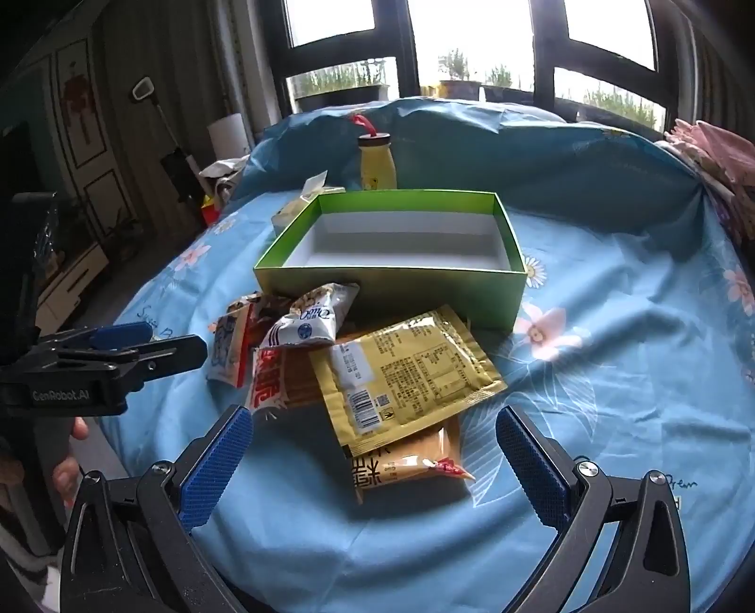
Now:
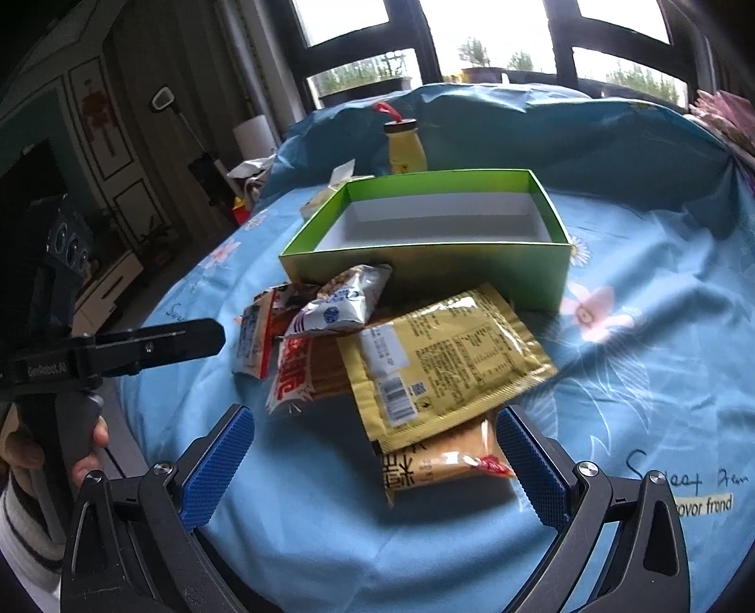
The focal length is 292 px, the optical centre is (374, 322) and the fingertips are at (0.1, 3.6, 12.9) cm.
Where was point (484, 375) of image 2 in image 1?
[441, 389]
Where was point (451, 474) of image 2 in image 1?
[413, 474]
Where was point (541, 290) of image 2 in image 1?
[497, 311]
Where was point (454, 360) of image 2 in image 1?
[414, 376]
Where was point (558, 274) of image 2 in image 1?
[513, 297]
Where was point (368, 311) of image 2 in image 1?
[337, 328]
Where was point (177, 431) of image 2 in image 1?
[155, 435]
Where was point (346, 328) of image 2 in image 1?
[318, 343]
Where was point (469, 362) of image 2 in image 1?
[427, 378]
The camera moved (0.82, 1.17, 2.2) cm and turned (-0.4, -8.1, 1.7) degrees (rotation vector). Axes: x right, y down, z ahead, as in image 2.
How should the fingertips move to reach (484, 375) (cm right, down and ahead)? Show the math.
Match in image 1: (441, 389)
Lens distortion: small
With the camera's turn undone = (441, 389) rotated by (0.4, 8.1, -1.7) degrees = (488, 387)
Disparity in y = 387 − 375 = 12 px
Pixels from centre = 387 − 322 = 65 px
Depth = (focal length × move down − pixels from centre × move ahead) / disparity = (292 × 1.17 − 65 × 2.2) / 12 = (341.64 − 143) / 12 = 198.64 / 12 = 16.6 cm
Right of the camera ≈ 6.7 cm
Down from the camera ≈ 3.2 cm
Offset = (right, down, depth) − fingertips = (6.7, 3.2, 16.6) − (0.1, 3.6, 12.9) = (6.6, -0.4, 3.7) cm
Between the fingers? no
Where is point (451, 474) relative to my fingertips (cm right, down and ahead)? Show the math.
Match in image 1: (413, 474)
Lens distortion: too large to triangulate
Depth ≈ 13.7 cm
Right of the camera ≈ 4.1 cm
Down from the camera ≈ 8.1 cm
Offset = (right, down, depth) − fingertips = (4.1, 8.1, 13.7) − (0.1, 3.6, 12.9) = (4.0, 4.5, 0.8) cm
Between the fingers? no
